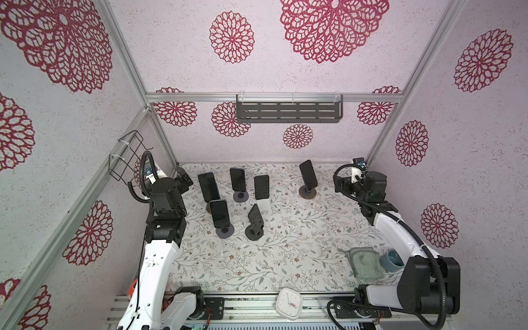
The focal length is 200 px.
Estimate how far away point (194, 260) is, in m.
0.872
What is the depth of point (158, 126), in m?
1.048
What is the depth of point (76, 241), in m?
0.620
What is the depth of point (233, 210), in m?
1.036
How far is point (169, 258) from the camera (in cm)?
48.1
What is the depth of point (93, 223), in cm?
68.4
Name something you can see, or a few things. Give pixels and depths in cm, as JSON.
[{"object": "black phone", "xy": [255, 217], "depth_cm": 87.5}, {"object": "black phone on white stand", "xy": [261, 180], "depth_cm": 96.0}, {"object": "purple grey round stand front", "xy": [223, 233], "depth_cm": 95.2}, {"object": "black phone", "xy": [238, 181], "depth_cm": 99.6}, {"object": "dark grey round stand", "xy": [253, 232], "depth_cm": 88.6}, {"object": "grey round stand back", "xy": [240, 197], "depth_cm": 108.4}]
